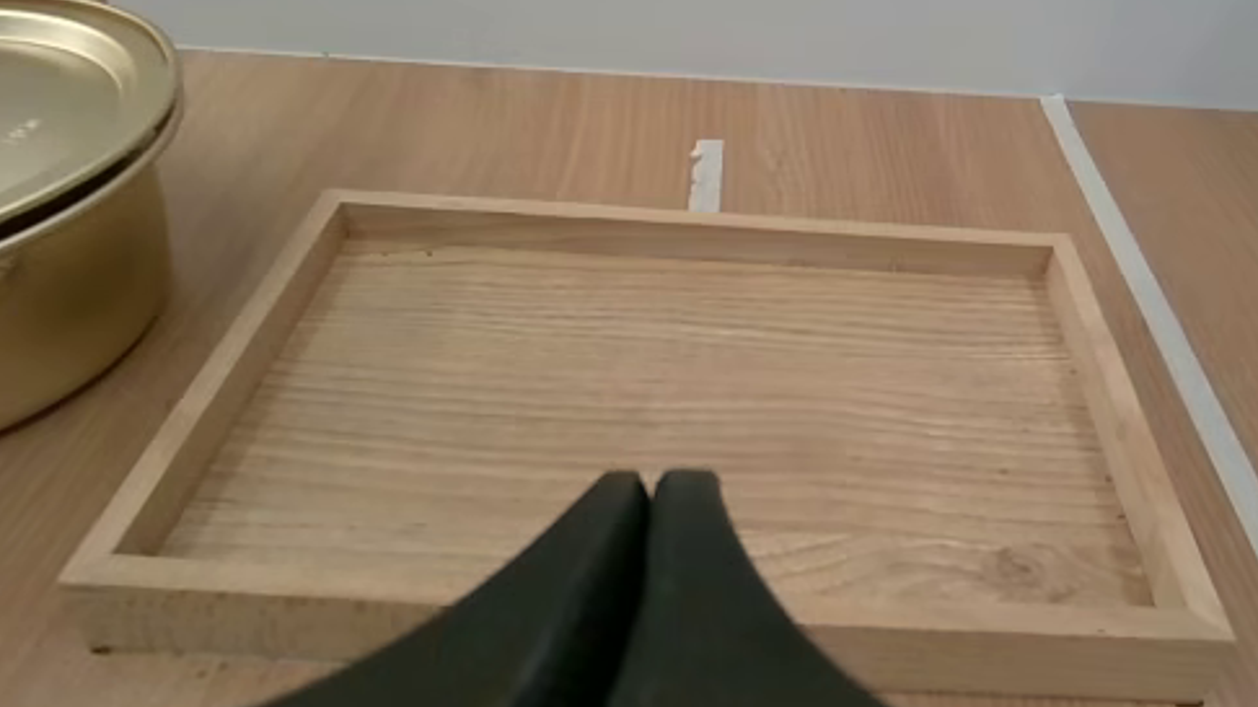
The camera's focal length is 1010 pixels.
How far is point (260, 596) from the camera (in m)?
0.22
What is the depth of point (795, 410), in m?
0.29
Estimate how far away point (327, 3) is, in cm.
46.3
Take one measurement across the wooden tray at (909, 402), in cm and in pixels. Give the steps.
True size: about 26.0 cm
Edges: (170, 417), (1162, 468)
Apparent size = sqrt((1162 - 170)^2 + (468 - 417)^2) = 993 px
